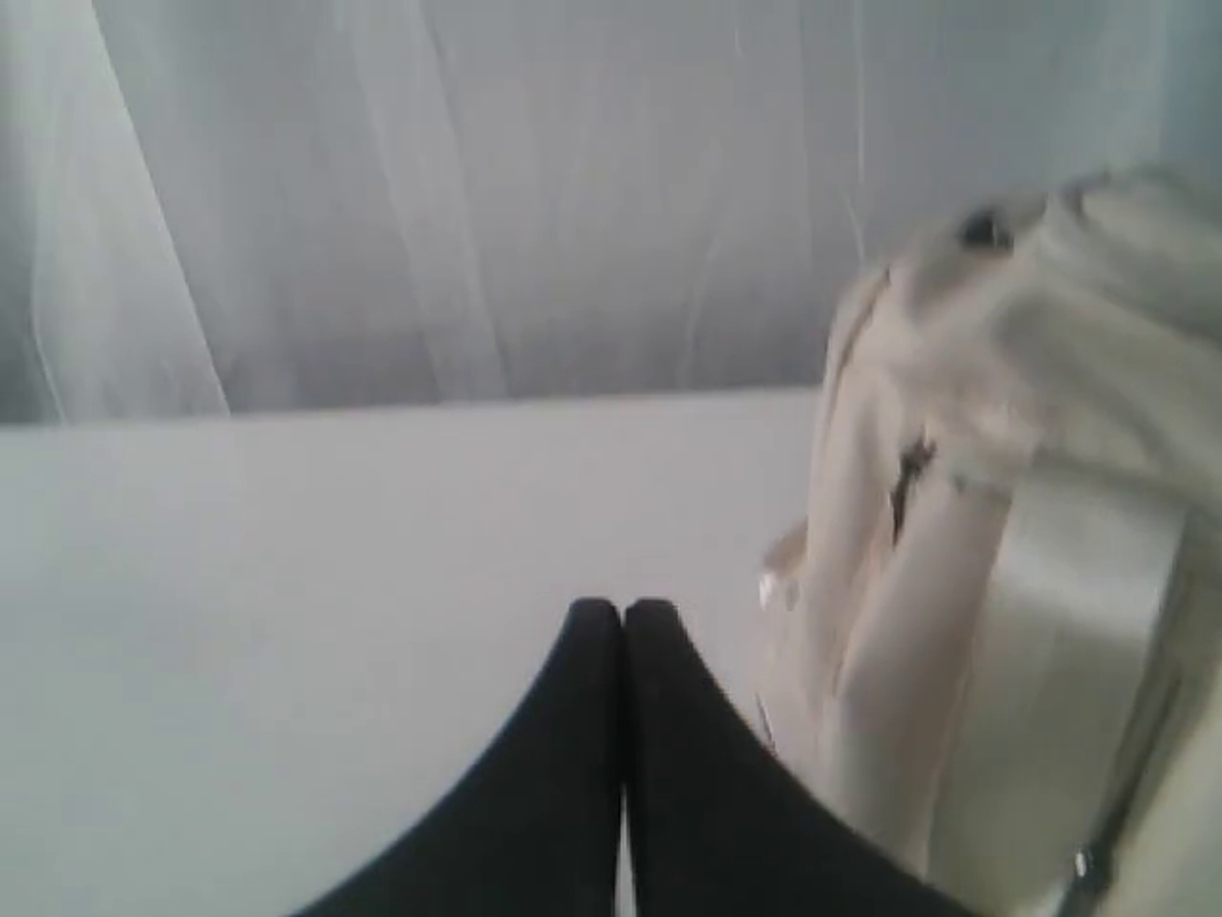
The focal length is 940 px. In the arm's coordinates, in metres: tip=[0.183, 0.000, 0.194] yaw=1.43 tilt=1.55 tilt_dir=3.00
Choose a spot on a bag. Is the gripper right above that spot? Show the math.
Bag: at (993, 554)
Spot straight below the gripper: below the picture
Gap right in the picture ≈ 0.097 m
Gap up in the picture ≈ 0.115 m
Picture right, in the arm's axes = (cos(yaw), sin(yaw)) = (cos(1.43), sin(1.43)) = (0.140, 0.990)
Picture up, in the arm's axes = (-sin(yaw), cos(yaw)) = (-0.990, 0.140)
Move = gap right · picture right + gap up · picture up = 0.097 · (0.140, 0.990) + 0.115 · (-0.990, 0.140) = (-0.100, 0.112) m
Target = tip + move = (0.183, 0.000) + (-0.100, 0.112) = (0.083, 0.112) m
Length of the move = √((-0.100)² + 0.112²) = 0.150 m
Lined up (within 0.02 m)? 0.150 ≥ 0.02, so no
